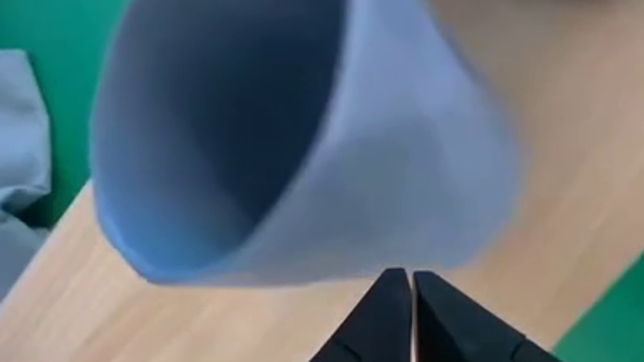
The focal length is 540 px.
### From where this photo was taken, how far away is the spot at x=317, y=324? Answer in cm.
About 22.0 cm.

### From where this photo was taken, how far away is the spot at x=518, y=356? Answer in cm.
About 6.7 cm.

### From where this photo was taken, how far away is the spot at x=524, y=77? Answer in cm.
About 19.4 cm.

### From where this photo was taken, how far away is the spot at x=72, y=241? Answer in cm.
About 27.1 cm.

